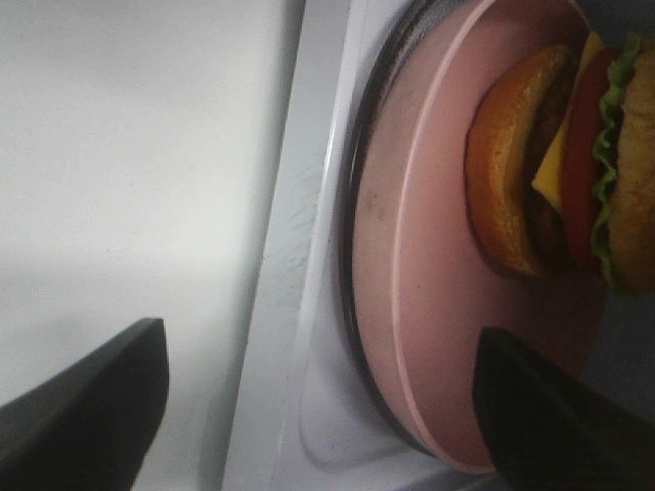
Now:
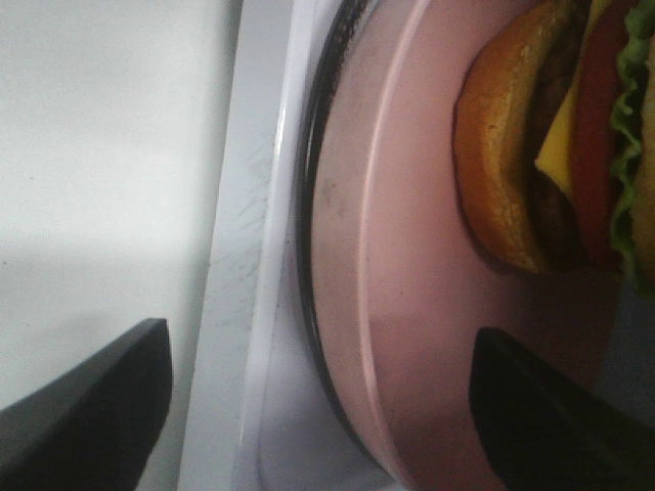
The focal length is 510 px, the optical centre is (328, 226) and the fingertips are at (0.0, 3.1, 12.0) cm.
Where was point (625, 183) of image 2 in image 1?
[604, 202]
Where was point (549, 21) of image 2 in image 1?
[547, 66]
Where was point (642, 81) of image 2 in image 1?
[618, 121]
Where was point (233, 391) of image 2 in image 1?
[282, 357]
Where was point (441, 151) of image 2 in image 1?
[456, 173]
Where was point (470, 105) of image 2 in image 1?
[480, 135]
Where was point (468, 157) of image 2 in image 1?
[477, 177]
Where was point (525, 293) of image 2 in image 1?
[523, 294]
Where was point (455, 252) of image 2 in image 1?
[463, 257]
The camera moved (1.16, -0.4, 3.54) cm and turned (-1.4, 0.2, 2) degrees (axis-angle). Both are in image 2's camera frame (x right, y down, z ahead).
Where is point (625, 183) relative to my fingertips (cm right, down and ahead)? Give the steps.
In image 1: (604, 202)
Lens distortion: small
Without the rotation = (604, 202) rotated by (1.4, -0.2, -2) degrees = (601, 180)
Shift in x = 601 - 625 = -24 px
Pixels from centre = 601 - 328 = 273 px
Depth = (focal length × move right - pixels from centre × move ahead) / shift = (510 × 1.16 - 273 × 3.54) / (-24) = (591.6 - 966.42) / (-24) = -374.82 / (-24) = 15.6 cm
Right of the camera = (x - centre x) × depth / focal length = (625 - 328) × 15.6 / 510 = 9.1 cm
Down from the camera = (y - centre y) × depth / focal length = (183 - 226) × 15.6 / 510 = -1.3 cm
From the fingertips = (right, down, depth) - fingertips = (9.1, -1.3, 15.6) - (0.0, 3.1, 12.0) = (9.1, -4.4, 3.6) cm
Between the fingers? no
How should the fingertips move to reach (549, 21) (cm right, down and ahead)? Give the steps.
In image 1: (547, 66)
Lens distortion: small
Without the rotation = (547, 66) rotated by (1.4, -0.2, -2) degrees = (541, 45)
Shift in y = 45 - 21 = 24 px
Pixels from centre = 45 - 226 = -181 px
Depth = (focal length × move down - pixels from centre × move ahead) / shift = (510 × (-0.4) - (-181) × 3.54) / 24 = (-204 - (-640.74)) / 24 = 436.74 / 24 = 18.2 cm
Right of the camera = (x - centre x) × depth / focal length = (549 - 328) × 18.2 / 510 = 7.9 cm
Down from the camera = (y - centre y) × depth / focal length = (21 - 226) × 18.2 / 510 = -7.3 cm
From the fingertips = (right, down, depth) - fingertips = (7.9, -7.3, 18.2) - (0.0, 3.1, 12.0) = (7.9, -10.4, 6.2) cm
Between the fingers? no
